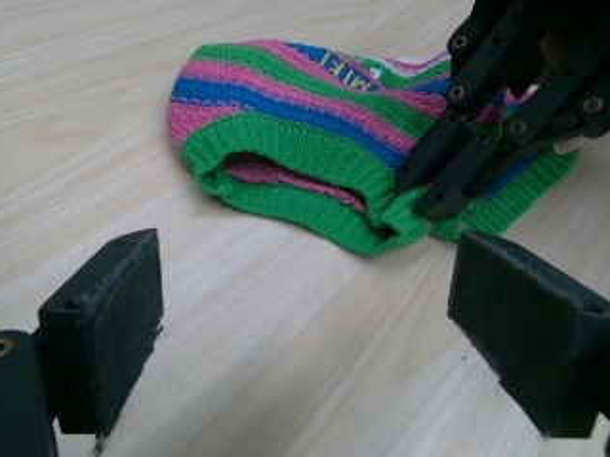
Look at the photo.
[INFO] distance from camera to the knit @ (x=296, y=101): 19.5 centimeters.
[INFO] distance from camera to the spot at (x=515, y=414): 15.3 centimeters.
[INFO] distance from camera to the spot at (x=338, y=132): 19.1 centimeters.
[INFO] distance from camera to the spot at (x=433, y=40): 31.4 centimeters.
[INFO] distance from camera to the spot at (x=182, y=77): 19.4 centimeters.
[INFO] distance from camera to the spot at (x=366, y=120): 19.8 centimeters.
